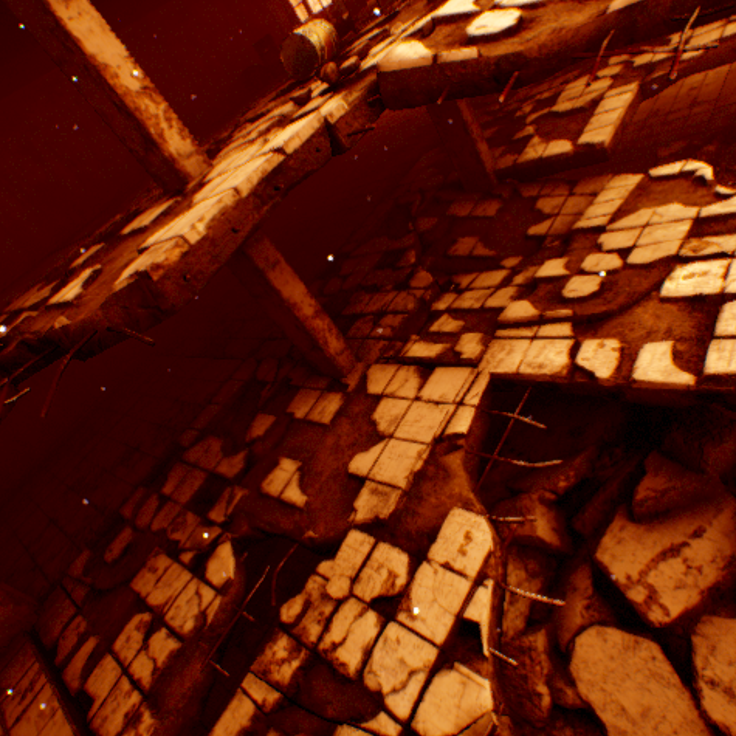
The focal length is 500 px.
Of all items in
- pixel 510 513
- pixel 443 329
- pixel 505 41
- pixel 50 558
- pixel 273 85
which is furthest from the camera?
pixel 273 85

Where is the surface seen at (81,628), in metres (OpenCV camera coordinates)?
(-3.59, 3.27, 6.26)

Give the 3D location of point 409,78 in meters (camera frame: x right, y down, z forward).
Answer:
(0.36, -2.44, 4.21)

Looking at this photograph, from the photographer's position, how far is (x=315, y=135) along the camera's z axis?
161 inches

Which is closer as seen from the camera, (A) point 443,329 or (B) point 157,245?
(B) point 157,245

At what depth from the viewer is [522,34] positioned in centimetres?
406

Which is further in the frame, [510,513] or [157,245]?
[510,513]

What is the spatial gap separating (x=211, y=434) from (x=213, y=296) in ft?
19.8

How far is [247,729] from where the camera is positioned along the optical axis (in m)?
4.12

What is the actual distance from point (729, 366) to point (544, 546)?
2858 mm

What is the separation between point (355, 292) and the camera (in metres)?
9.01

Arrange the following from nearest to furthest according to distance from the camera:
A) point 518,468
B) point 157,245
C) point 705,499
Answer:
point 157,245, point 705,499, point 518,468

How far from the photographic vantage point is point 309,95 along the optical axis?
17.1 feet

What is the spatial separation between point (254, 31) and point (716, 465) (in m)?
15.7

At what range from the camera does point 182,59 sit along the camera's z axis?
13.0 meters

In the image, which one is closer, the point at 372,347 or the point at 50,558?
the point at 372,347

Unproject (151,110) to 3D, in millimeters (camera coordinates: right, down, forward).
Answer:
(-2179, -2586, 5091)

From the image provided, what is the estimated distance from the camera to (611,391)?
472 cm

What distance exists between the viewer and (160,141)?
516cm

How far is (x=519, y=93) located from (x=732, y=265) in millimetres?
8943

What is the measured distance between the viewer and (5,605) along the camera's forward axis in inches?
263

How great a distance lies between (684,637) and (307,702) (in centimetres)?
371

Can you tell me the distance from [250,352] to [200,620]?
500 centimetres
